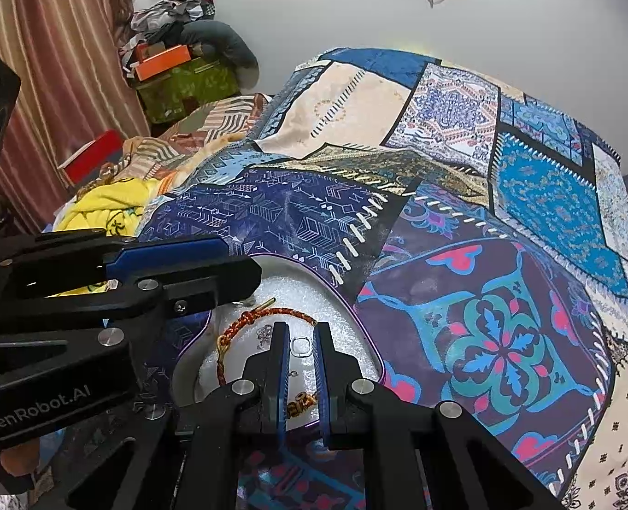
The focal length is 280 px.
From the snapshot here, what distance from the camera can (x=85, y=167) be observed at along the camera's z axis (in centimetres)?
79.4

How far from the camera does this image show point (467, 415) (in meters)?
0.061

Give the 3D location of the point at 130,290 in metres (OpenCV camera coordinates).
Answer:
(-0.054, 0.010, 0.071)

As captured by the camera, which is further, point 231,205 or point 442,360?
point 231,205

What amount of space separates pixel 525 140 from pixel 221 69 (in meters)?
1.522

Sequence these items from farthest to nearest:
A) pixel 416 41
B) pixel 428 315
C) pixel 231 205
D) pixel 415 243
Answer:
1. pixel 416 41
2. pixel 231 205
3. pixel 415 243
4. pixel 428 315

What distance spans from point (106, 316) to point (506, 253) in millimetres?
215

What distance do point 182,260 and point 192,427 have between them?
0.260 feet

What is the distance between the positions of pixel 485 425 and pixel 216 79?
1703 mm

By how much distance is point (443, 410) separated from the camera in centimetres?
6.4

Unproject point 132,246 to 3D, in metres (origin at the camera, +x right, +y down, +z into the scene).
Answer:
(-0.077, -0.004, 0.105)

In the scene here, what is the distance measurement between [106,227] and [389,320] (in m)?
0.416

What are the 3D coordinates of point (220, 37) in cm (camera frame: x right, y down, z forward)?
(-45.3, -112.2, 108.1)

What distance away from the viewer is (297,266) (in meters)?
0.155

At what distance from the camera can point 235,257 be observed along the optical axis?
0.109 meters

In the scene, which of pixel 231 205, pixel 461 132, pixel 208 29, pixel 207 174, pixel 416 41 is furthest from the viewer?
pixel 208 29

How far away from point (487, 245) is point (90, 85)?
6.299 feet

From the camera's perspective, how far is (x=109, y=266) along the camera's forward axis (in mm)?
96

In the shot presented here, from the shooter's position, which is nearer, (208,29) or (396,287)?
(396,287)

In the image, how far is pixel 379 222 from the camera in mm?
182

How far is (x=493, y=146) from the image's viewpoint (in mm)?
371

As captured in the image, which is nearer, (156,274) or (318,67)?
(156,274)

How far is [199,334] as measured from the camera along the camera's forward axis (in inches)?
5.15
